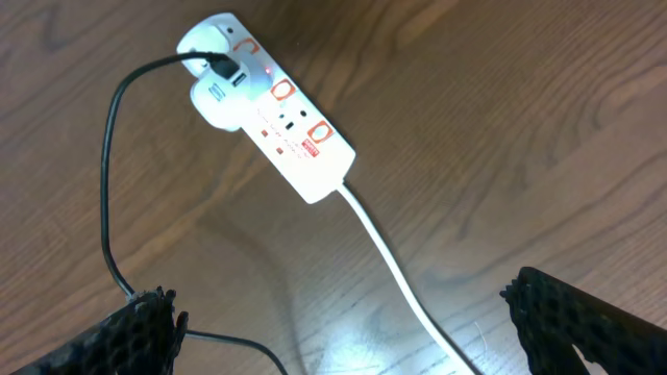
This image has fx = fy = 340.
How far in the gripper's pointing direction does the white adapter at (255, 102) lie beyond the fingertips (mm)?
231 millimeters
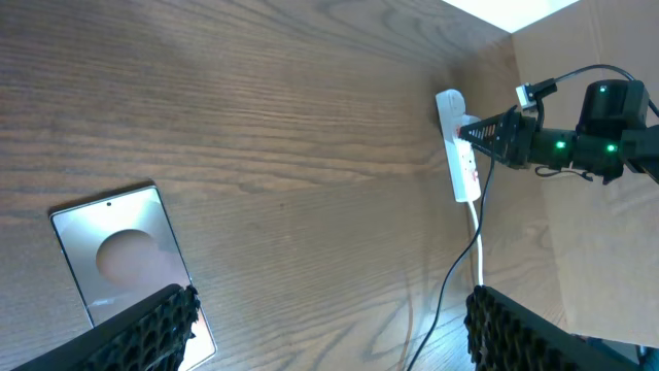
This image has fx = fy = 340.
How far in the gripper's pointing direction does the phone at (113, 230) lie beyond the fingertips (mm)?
154 millimeters
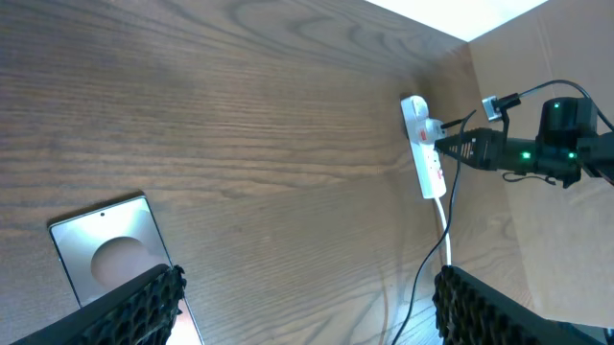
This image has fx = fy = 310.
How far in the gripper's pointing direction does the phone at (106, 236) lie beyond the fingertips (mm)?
149 millimeters
